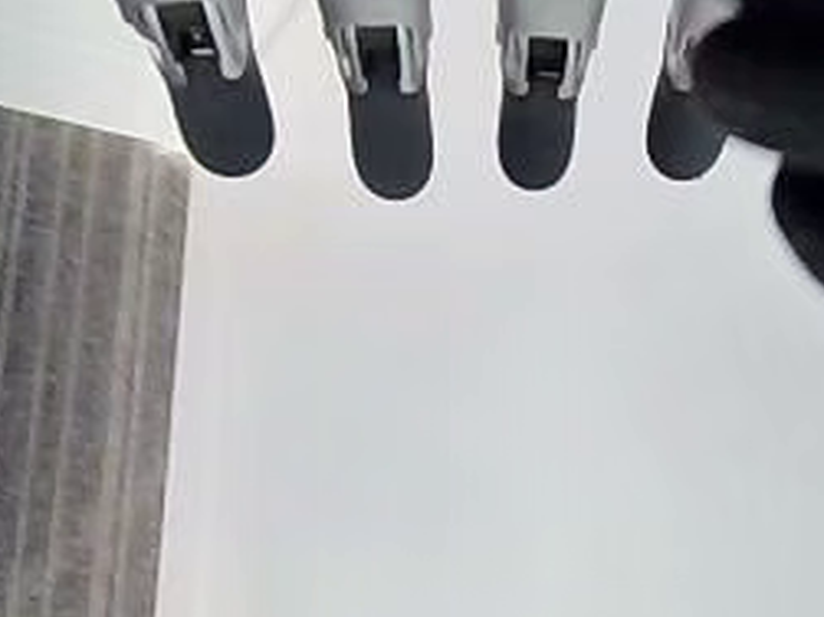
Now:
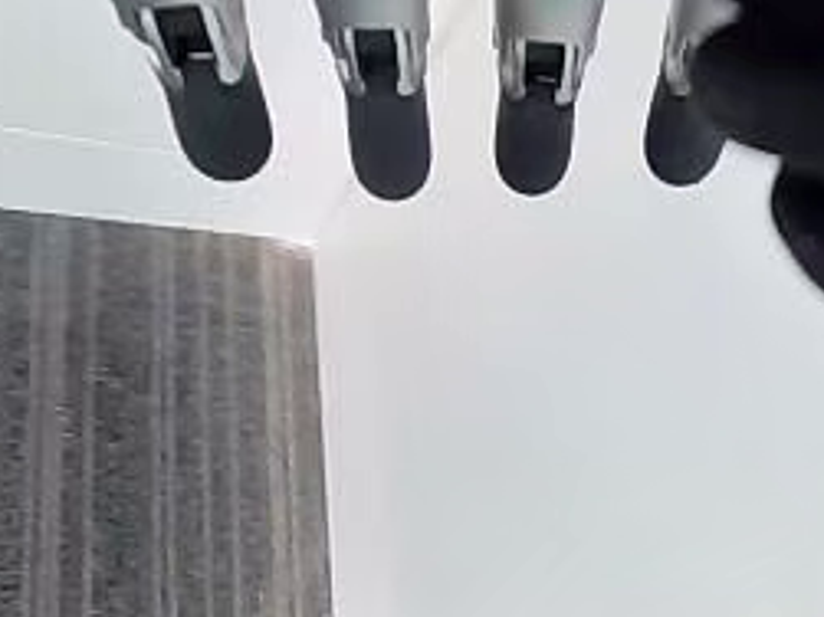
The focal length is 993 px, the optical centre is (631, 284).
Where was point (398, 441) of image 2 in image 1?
[243, 378]
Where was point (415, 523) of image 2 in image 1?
[246, 467]
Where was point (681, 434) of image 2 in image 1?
[494, 422]
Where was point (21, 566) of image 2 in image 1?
out of view
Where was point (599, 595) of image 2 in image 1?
[398, 577]
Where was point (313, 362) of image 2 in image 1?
[175, 280]
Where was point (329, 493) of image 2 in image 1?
[173, 421]
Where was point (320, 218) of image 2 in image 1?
hidden
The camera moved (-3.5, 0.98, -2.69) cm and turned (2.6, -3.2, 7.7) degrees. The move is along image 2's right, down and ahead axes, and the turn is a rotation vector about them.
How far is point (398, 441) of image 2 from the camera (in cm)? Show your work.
Match in image 1: (243, 378)
Lens distortion: small
With the camera's turn undone = (243, 378) rotated by (-2.6, 3.2, -7.7) degrees = (322, 468)
Disparity in x = 322 − 398 = -76 px
Pixels from centre = 322 − 631 = -309 px
Depth = (focal length × move right − pixels from centre × move ahead) ÷ disparity = (993 × (-3.5) − (-309) × (-2.69)) ÷ (-76) = (-3475.5 − 831.21) ÷ (-76) = -4306.71 ÷ (-76) = 56.7 cm
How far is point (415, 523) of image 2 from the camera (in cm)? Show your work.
Match in image 1: (246, 467)
Lens distortion: small
With the camera's turn undone = (246, 467) rotated by (-2.6, 3.2, -7.7) degrees = (335, 556)
Disparity in x = 335 − 415 = -80 px
Pixels from centre = 335 − 631 = -296 px
Depth = (focal length × move right − pixels from centre × move ahead) ÷ disparity = (993 × (-3.5) − (-296) × (-2.69)) ÷ (-80) = (-3475.5 − 796.24) ÷ (-80) = -4271.74 ÷ (-80) = 53.4 cm
